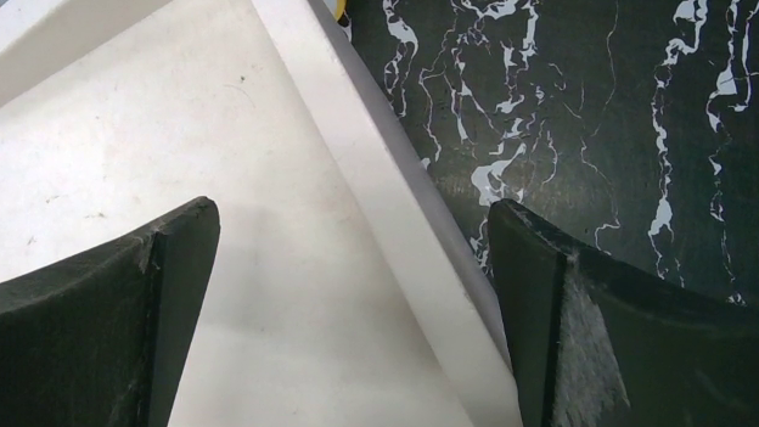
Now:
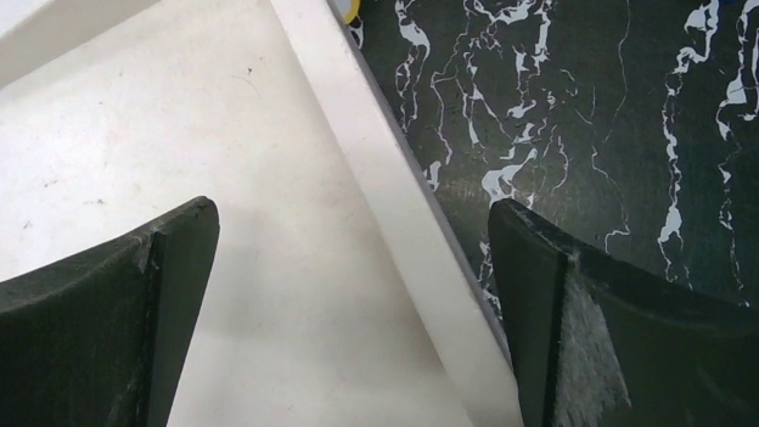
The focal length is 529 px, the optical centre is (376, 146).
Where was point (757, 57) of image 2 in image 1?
[747, 47]
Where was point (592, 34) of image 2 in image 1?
[580, 28]
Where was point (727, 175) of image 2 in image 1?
[718, 167]
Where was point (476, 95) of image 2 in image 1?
[464, 91]
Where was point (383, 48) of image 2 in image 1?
[372, 45]
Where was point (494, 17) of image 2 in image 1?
[481, 13]
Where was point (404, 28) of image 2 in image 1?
[392, 26]
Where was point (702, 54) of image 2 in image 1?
[691, 45]
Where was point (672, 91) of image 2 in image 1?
[661, 83]
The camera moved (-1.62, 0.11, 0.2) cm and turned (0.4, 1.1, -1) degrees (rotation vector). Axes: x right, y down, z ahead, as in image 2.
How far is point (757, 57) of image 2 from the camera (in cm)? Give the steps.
Match in image 1: (747, 47)
Lens distortion: small
Without the rotation = (747, 47) rotated by (-0.4, -1.1, 1) degrees = (733, 58)
Parallax in x = 733 - 757 = -24 px
Pixels from centre = 733 - 376 = 357 px
Depth = (focal length × move right - pixels from centre × move ahead) / parallax = (529 × (-1.62) - 357 × 0.2) / (-24) = (-856.98 - 71.4) / (-24) = -928.38 / (-24) = 38.7 cm
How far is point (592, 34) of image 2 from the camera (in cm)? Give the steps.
Match in image 1: (580, 28)
Lens distortion: small
Without the rotation = (580, 28) rotated by (-0.4, -1.1, 1) degrees = (570, 36)
Parallax in x = 570 - 592 = -22 px
Pixels from centre = 570 - 376 = 194 px
Depth = (focal length × move right - pixels from centre × move ahead) / parallax = (529 × (-1.62) - 194 × 0.2) / (-22) = (-856.98 - 38.8) / (-22) = -895.78 / (-22) = 40.7 cm
